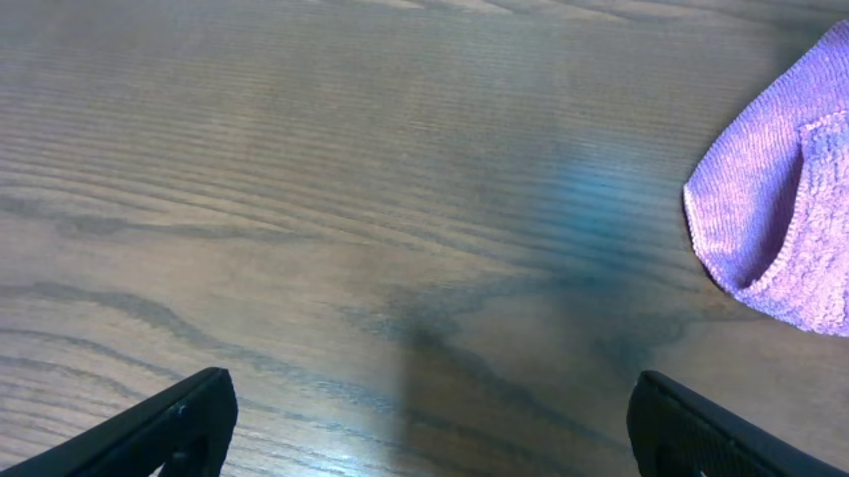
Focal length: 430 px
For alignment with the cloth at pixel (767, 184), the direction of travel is right.
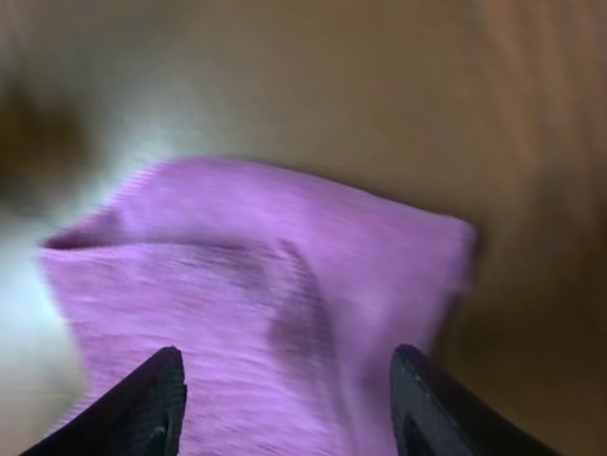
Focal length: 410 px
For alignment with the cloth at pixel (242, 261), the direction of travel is left.
